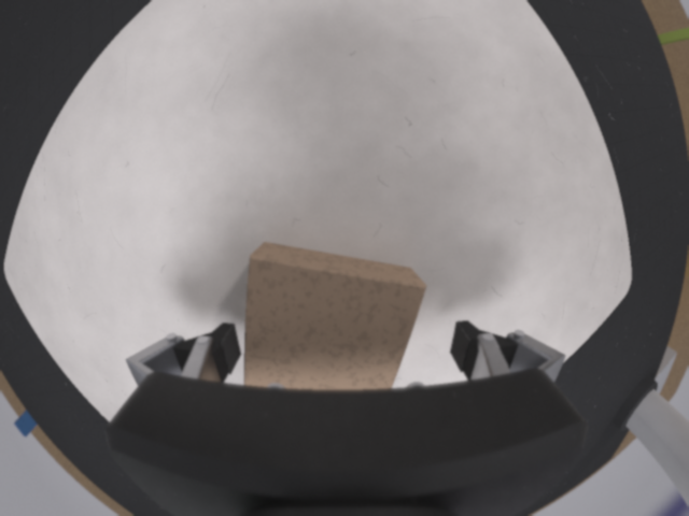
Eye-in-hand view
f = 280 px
Nearer to camera: the point at [591, 403], or the box at pixel [326, 319]?
(A) the box at pixel [326, 319]
(B) the point at [591, 403]
Answer:
A
What's the camera's distance to the point at [423, 212]?
(A) 48.5 cm
(B) 5.8 cm
(C) 23.9 cm
(D) 11.8 cm
Answer:
D
Is the point at [345, 345] out past 5 cm from the camera?
(A) Yes
(B) No
Answer:
A
From this vantage point, how far off is the point at [404, 240]?
(A) 21.6 cm
(B) 12.1 cm
Answer:
B
the depth at the point at [53, 215]?
(A) 78.6 cm
(B) 20.6 cm
(C) 10.5 cm
(D) 40.2 cm
Answer:
C
